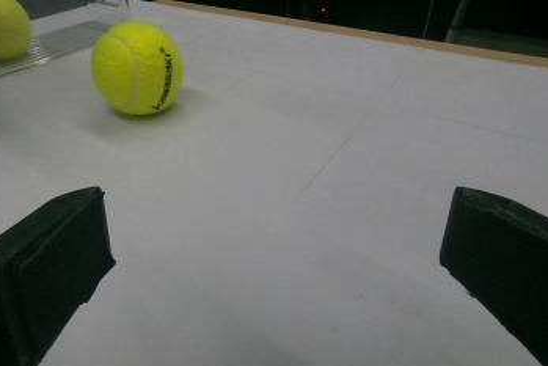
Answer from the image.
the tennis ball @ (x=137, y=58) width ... 6.2cm
